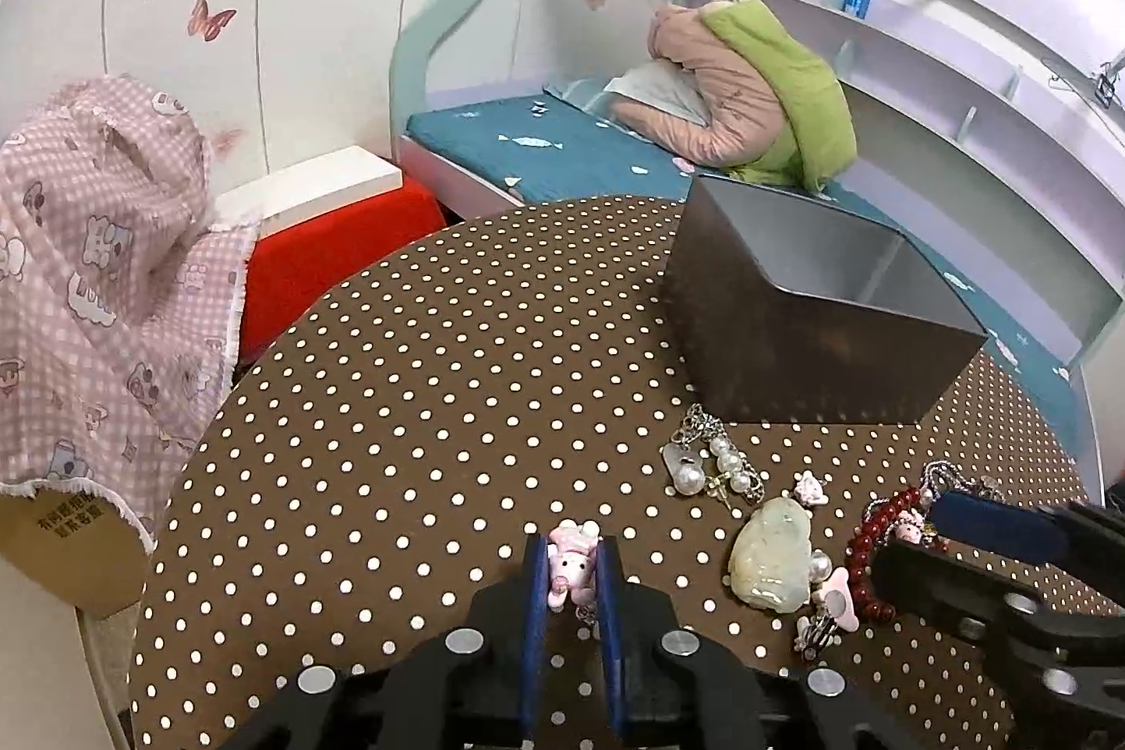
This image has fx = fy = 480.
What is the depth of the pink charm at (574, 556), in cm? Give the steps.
Real size: about 2.2 cm
Opposite edges: (574, 521), (574, 603)
Size in the image = 603 - 521 = 82 px
Distance = focal length * real size / size in the image = 480 * 2.2 / 82 = 12.9 cm
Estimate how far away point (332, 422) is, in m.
0.165
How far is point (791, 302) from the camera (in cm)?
14.1
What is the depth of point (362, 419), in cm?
16.8
